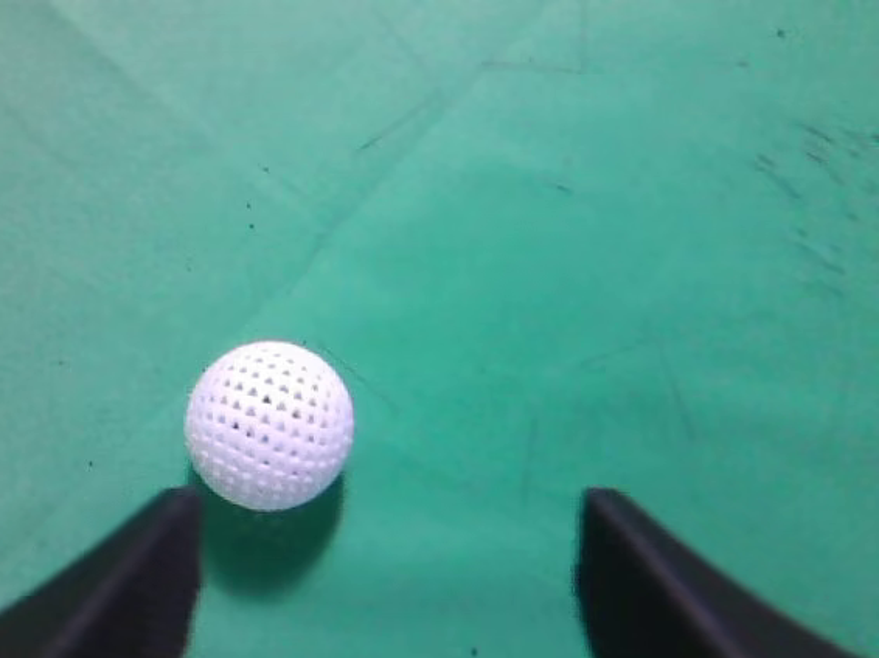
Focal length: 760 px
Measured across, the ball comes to 3.8cm.
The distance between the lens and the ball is 16.8cm.
